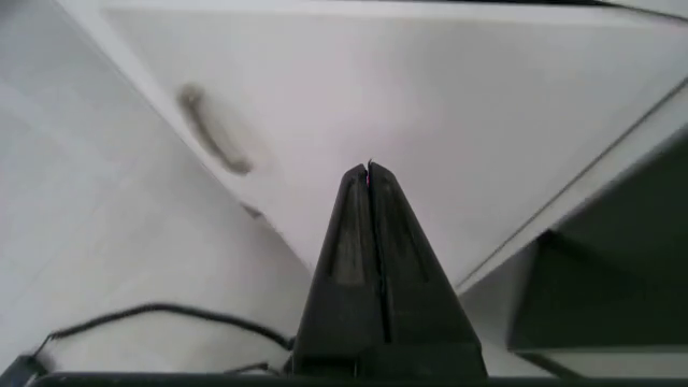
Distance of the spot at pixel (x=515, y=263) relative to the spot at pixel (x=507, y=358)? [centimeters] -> About 25.4 centimeters, straight-line.
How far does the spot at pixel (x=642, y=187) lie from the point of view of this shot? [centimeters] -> Roughly 60.6 centimeters.
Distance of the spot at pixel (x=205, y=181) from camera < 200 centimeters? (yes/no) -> Yes.
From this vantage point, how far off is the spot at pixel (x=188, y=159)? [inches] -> Maybe 44.5 inches.
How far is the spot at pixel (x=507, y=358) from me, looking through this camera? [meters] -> The camera is 0.906 meters from the spot at pixel (x=507, y=358).
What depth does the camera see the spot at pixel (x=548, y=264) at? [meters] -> Roughly 0.866 meters from the viewpoint.
